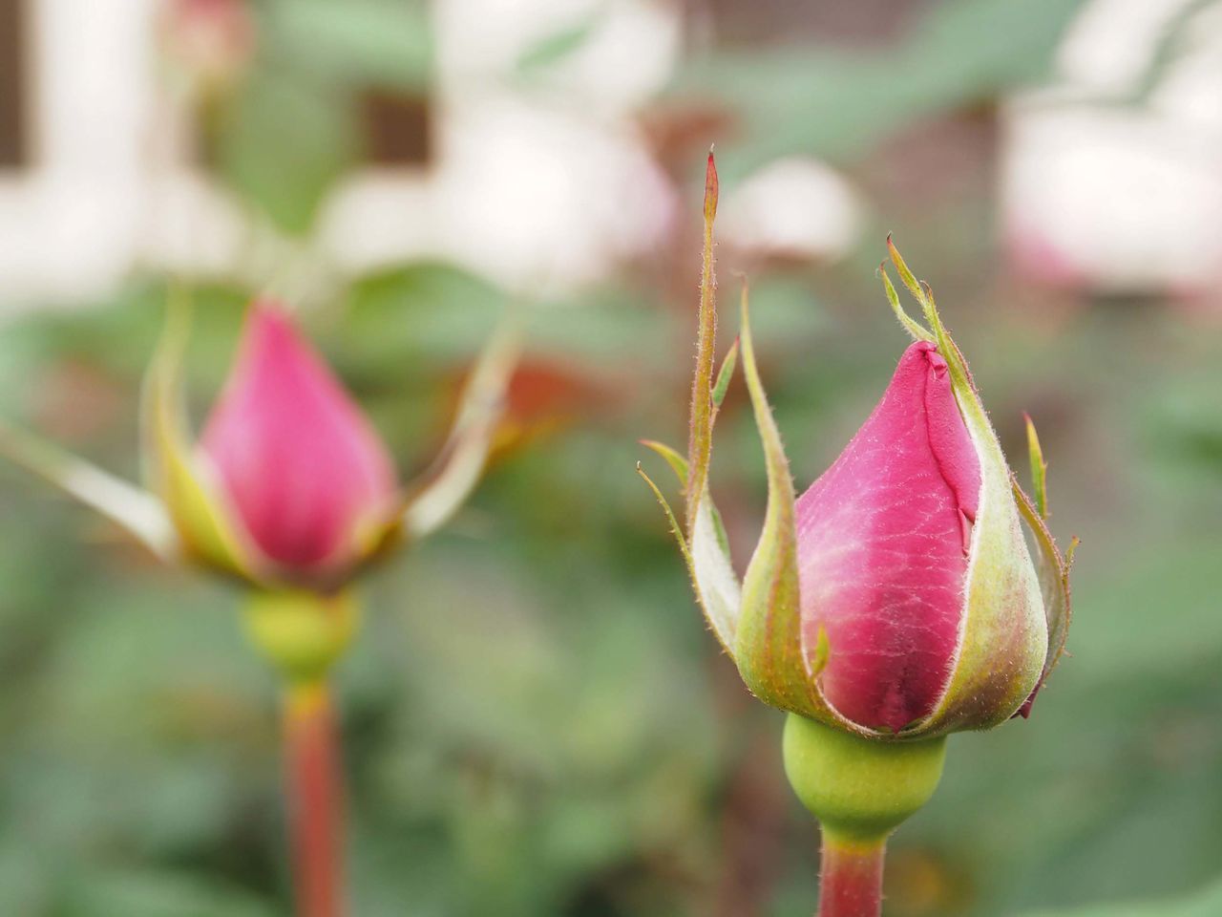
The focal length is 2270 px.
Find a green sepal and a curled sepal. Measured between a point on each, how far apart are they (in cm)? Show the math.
Green sepal: at (775, 580), depth ~ 14.2 cm
Curled sepal: at (990, 572), depth ~ 14.4 cm
Difference in the image plane ~ 1.4 cm
Depth difference = 14.4 - 14.2 = 0.2 cm
Distance = sqrt(difference in the image plane**2 + depth difference**2) = sqrt(1.4**2 + 0.2**2) = 1.4 cm
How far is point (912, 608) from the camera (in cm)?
14.9
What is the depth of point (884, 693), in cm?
15.0
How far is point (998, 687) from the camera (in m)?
0.145
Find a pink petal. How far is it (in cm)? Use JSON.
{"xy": [893, 550], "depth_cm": 14.8}
